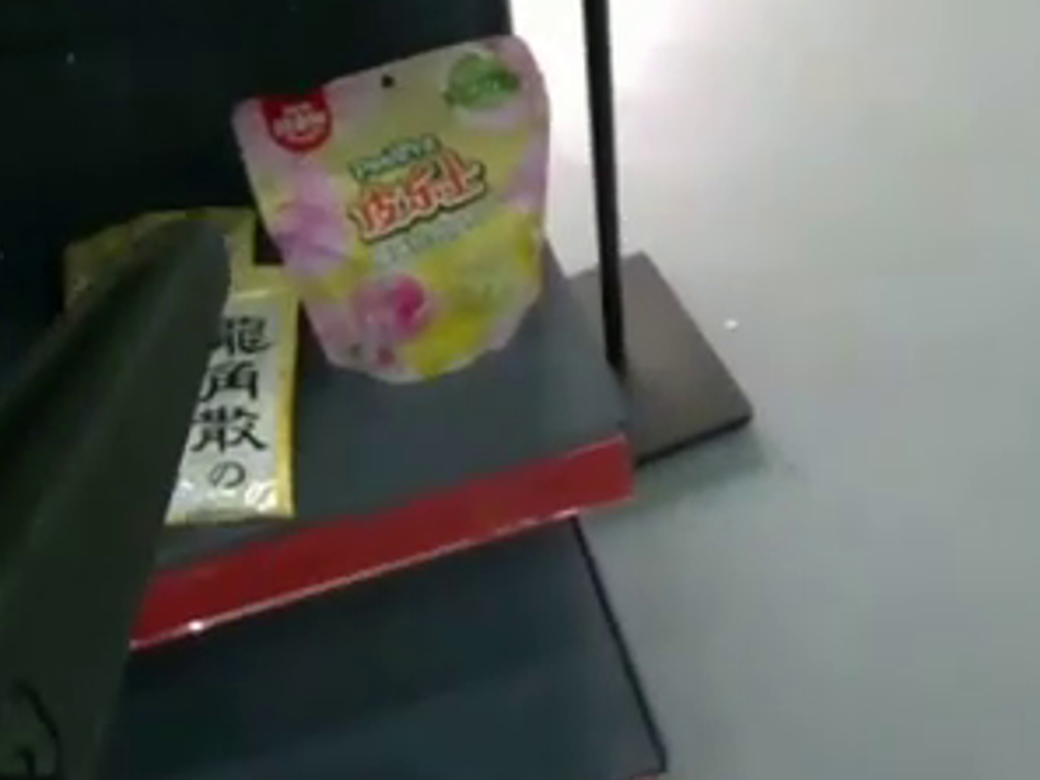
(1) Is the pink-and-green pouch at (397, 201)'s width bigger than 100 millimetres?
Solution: Yes.
